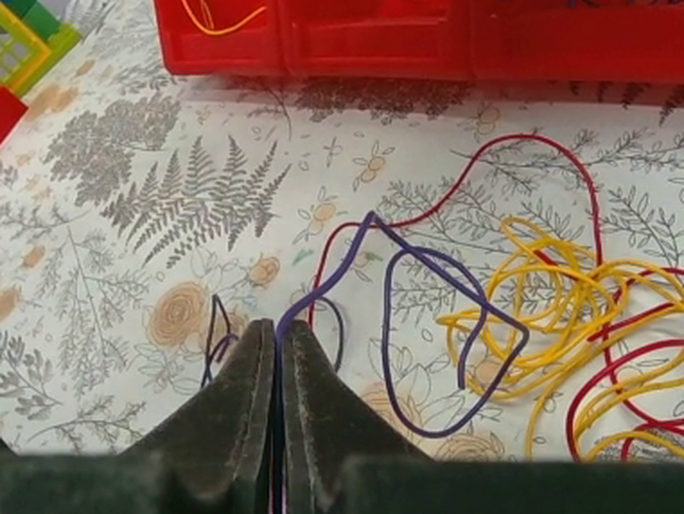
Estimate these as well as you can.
The camera's distance to the point at [363, 205] comes out to 0.36 meters.
The camera's distance to the point at [155, 112] comes out to 0.52 meters.
The camera's distance to the point at [631, 85] comes out to 0.32 meters.
The camera's distance to the point at [528, 49] comes out to 0.31 meters.
The camera's distance to the point at [105, 416] comes out to 0.37 meters.
The camera's distance to the point at [442, 203] comes out to 0.33 meters.
